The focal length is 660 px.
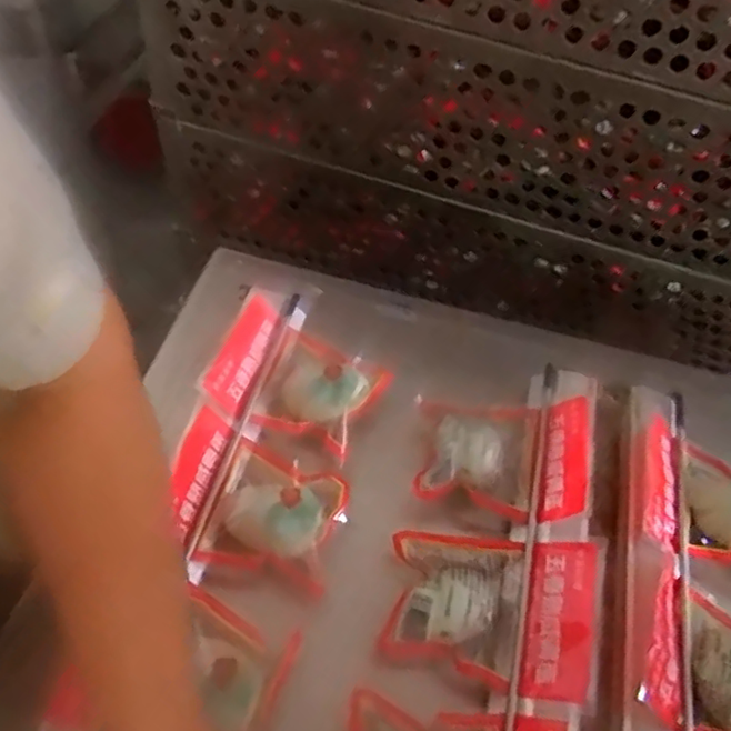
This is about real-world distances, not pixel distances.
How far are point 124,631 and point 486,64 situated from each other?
0.48 meters

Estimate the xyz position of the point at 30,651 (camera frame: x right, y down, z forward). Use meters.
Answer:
(-0.182, 0.155, 0.359)

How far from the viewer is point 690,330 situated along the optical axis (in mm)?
679

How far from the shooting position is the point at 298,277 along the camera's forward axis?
1.881 ft

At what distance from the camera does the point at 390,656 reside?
0.42 metres

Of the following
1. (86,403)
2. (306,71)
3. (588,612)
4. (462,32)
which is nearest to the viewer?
(86,403)

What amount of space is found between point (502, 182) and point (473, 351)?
17.8cm

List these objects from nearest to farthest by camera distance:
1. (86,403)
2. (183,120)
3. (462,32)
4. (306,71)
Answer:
(86,403), (462,32), (306,71), (183,120)

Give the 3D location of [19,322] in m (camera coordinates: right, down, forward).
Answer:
(-0.124, -0.015, 0.237)

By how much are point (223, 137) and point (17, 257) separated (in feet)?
1.62

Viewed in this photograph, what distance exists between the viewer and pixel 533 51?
0.52 meters

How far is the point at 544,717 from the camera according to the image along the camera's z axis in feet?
1.15

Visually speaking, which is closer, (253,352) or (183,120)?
(253,352)

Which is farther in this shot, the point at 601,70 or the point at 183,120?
the point at 183,120

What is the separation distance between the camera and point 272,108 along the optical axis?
631 millimetres

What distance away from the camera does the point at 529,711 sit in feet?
1.17

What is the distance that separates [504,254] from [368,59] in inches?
9.22

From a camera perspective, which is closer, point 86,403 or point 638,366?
point 86,403

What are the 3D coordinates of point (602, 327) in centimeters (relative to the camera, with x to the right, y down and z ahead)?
(25.3, -4.1, 70.7)

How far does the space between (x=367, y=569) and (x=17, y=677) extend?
208 mm

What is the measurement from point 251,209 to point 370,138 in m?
0.18

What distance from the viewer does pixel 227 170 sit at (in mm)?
713

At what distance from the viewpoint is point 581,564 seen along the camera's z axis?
1.267ft
